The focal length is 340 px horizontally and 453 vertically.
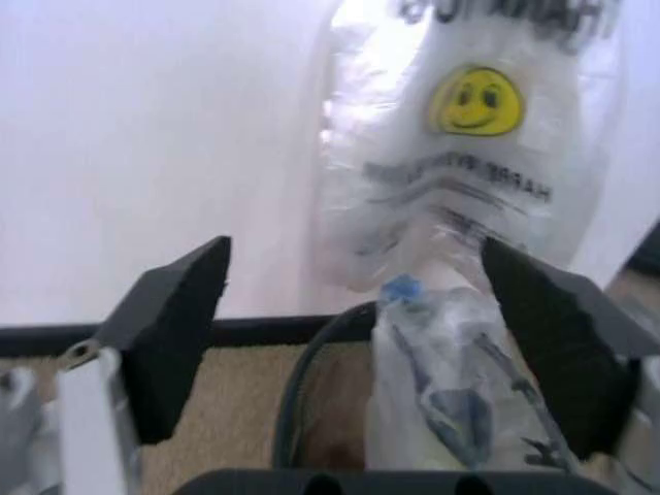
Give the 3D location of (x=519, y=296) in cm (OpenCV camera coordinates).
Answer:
(6.2, 1.1, 10.6)

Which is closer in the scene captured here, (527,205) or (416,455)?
(416,455)

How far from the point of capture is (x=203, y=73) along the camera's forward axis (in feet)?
1.088

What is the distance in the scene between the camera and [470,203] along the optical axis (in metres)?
0.426

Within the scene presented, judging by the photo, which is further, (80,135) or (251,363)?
(251,363)

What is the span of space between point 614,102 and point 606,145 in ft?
0.107

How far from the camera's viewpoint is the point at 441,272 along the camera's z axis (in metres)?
0.486

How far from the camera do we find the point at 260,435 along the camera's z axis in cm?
47.7

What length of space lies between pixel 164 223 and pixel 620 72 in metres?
0.513

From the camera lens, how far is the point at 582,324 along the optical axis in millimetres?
81

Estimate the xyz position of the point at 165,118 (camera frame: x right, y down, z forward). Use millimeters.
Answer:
(-168, -103, 347)

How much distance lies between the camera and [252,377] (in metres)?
0.522

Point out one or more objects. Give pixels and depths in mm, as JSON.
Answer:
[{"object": "bag", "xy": [454, 397], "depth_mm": 232}]

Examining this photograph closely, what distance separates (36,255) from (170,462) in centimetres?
25.4

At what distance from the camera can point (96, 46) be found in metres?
0.303

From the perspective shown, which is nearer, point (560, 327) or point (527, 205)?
point (560, 327)

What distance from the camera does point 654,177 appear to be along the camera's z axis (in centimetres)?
53.3
